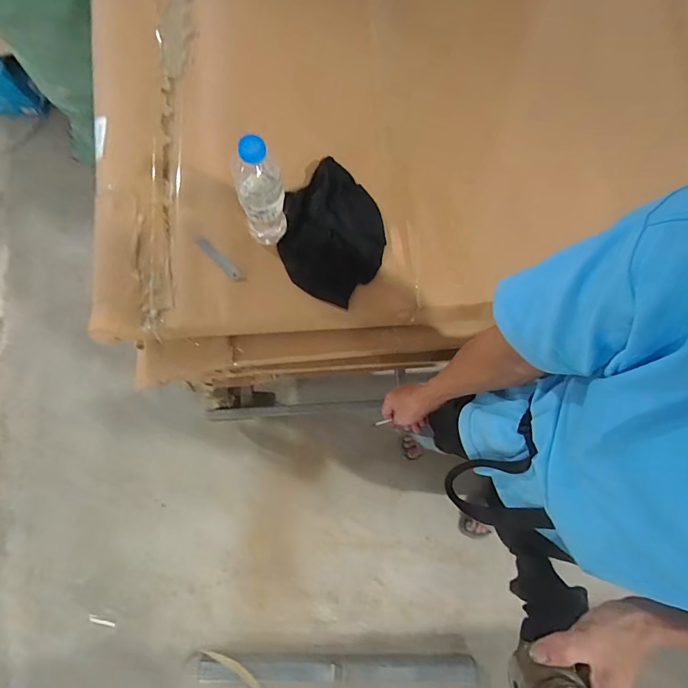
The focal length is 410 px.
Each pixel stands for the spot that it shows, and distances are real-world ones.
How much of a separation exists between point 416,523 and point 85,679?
1.11m

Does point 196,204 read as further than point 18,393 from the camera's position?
No

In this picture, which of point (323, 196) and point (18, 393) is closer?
point (323, 196)

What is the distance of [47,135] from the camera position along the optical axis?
1.57m

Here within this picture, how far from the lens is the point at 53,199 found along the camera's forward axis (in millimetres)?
1551

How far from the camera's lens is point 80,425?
136.5 centimetres

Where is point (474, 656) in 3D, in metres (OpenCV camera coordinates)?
(0.399, 0.955, 1.261)

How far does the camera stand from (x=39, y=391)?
4.538 feet

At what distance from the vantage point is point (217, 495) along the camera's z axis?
4.347ft

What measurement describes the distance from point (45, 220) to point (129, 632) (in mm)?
1398

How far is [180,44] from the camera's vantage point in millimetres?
752

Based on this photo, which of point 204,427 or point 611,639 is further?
point 204,427

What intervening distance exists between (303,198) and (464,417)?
1.404 ft

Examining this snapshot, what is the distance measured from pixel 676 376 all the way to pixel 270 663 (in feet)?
4.74

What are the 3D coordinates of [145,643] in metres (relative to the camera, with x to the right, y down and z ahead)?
(-0.603, 0.908, 1.251)

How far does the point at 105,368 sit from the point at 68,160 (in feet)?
2.92

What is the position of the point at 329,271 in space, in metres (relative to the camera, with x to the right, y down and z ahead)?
(-0.024, -0.118, 0.671)

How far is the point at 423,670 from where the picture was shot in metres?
1.25

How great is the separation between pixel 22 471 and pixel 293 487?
2.923ft

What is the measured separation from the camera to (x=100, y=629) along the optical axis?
49.48 inches

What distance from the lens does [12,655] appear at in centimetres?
127.2

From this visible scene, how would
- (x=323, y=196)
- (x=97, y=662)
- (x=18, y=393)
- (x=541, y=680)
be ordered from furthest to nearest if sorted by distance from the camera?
(x=18, y=393) > (x=97, y=662) > (x=323, y=196) > (x=541, y=680)

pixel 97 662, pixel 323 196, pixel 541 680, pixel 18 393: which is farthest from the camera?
pixel 18 393
